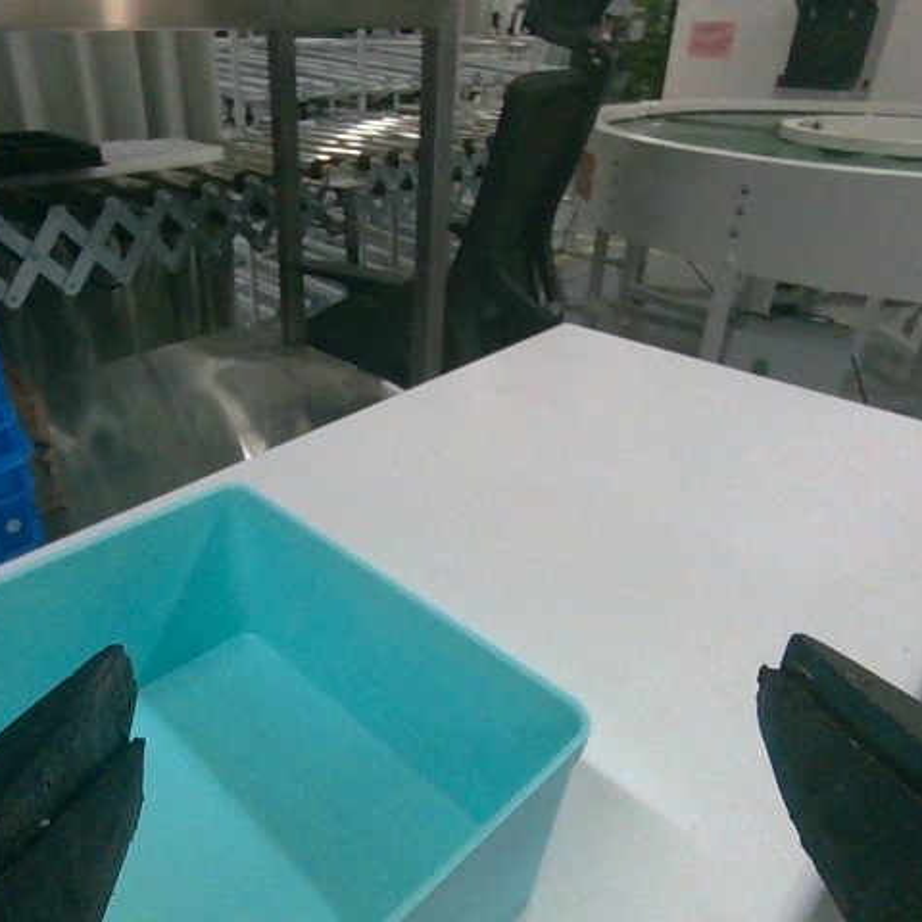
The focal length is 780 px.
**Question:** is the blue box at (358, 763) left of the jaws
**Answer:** yes

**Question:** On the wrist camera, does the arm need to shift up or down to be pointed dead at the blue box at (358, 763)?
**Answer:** down

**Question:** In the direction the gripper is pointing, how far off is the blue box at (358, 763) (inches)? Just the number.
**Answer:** 7.2

